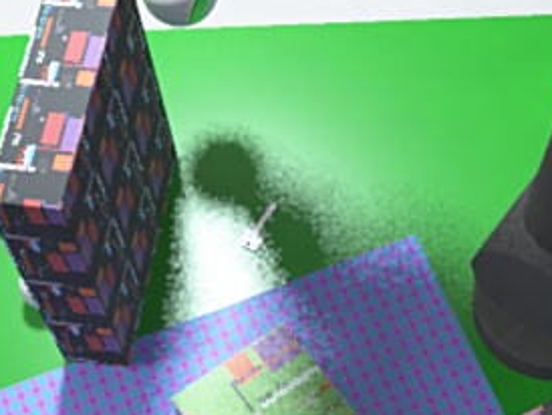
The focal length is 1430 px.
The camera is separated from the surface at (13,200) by 39.4 in.
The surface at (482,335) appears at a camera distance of 47.3 in.
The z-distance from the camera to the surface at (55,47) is 41.9 in.
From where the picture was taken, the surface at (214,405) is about 46.6 in away.
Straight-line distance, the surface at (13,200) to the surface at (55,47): 5.2 in.
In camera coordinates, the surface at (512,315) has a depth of 45.0 in.
